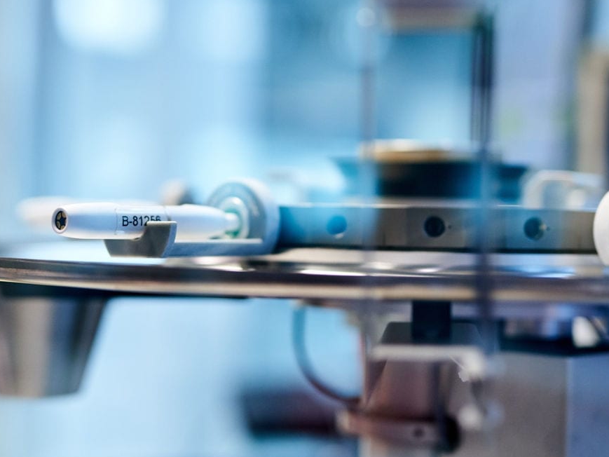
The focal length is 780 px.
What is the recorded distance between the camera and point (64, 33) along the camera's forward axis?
137 cm

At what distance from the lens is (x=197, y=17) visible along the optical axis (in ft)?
4.77

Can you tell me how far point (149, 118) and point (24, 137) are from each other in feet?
0.73

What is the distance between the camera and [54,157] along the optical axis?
4.47ft

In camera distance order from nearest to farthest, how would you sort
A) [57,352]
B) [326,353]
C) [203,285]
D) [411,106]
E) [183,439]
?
[203,285], [57,352], [326,353], [411,106], [183,439]

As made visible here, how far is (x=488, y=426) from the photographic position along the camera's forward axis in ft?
1.04

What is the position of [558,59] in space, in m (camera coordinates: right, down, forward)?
(0.37, -0.24, 1.12)

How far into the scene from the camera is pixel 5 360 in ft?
1.38

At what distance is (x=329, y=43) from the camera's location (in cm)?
150

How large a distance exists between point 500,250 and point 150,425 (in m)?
1.17

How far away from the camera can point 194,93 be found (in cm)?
145

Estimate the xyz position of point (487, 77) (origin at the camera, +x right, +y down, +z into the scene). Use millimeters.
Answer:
(93, -77, 394)

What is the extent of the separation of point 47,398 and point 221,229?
0.18 metres

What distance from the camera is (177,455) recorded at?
1.36 meters

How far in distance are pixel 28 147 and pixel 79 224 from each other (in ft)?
3.72

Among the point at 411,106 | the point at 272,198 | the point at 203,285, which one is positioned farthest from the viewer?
the point at 411,106

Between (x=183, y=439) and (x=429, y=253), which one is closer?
(x=429, y=253)

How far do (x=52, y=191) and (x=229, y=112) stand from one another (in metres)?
0.36

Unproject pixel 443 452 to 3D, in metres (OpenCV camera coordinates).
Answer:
(0.07, 0.11, 0.40)

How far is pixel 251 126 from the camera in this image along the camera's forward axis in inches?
59.2

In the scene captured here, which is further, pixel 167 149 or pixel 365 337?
pixel 167 149

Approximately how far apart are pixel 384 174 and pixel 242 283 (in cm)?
17

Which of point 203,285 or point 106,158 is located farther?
point 106,158
